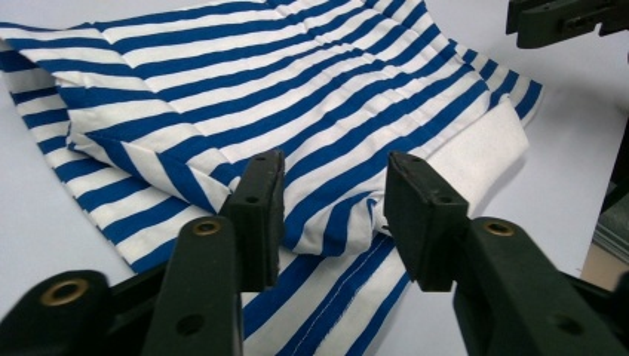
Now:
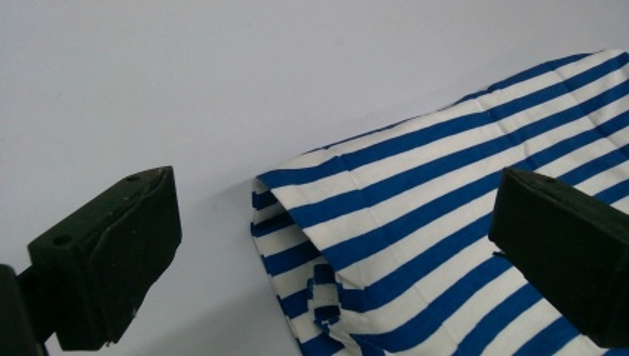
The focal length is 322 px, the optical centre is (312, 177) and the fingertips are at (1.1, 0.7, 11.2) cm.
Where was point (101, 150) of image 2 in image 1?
out of view
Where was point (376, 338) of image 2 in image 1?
[109, 132]
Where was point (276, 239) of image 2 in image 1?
[39, 103]
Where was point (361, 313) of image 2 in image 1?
[87, 109]
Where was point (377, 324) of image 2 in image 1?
[106, 117]
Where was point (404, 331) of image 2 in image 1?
[139, 123]
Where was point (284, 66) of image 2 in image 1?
out of view
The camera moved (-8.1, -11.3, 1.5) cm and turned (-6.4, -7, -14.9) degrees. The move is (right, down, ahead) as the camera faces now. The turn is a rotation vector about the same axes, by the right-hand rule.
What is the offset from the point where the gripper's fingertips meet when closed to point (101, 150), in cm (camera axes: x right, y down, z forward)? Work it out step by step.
In image 1: out of view, so can't triangulate
Estimated depth ≈ 15.3 cm
Right of the camera = (x − centre x) × depth / focal length = (101 − 312) × 15.3 / 322 = -10.0 cm
Down from the camera = (y − centre y) × depth / focal length = (150 − 177) × 15.3 / 322 = -1.3 cm
Offset = (right, down, depth) − fingertips = (-10.0, -1.3, 15.3) − (1.1, 0.7, 11.2) = (-11.1, -2.0, 4.1) cm
Between the fingers? no
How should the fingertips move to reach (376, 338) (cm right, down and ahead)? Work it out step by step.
In image 1: (109, 132)
Lens distortion: small
Corrected for the turn = (109, 132) rotated by (6.4, 7, 14.9) degrees = (177, 54)
Parallax in y = 54 − 338 = -284 px
Pixels from centre = 54 − 177 = -123 px
Depth = (focal length × move down − pixels from centre × move ahead) / parallax = (322 × (-11.3) − (-123) × 1.5) / (-284) = (-3638.6 − (-184.5)) / (-284) = -3454.1 / (-284) = 12.2 cm
Right of the camera = (x − centre x) × depth / focal length = (376 − 312) × 12.2 / 322 = 2.4 cm
Down from the camera = (y − centre y) × depth / focal length = (338 − 177) × 12.2 / 322 = 6.1 cm
Offset = (right, down, depth) − fingertips = (2.4, 6.1, 12.2) − (1.1, 0.7, 11.2) = (1.3, 5.4, 1.0) cm
Between the fingers? no
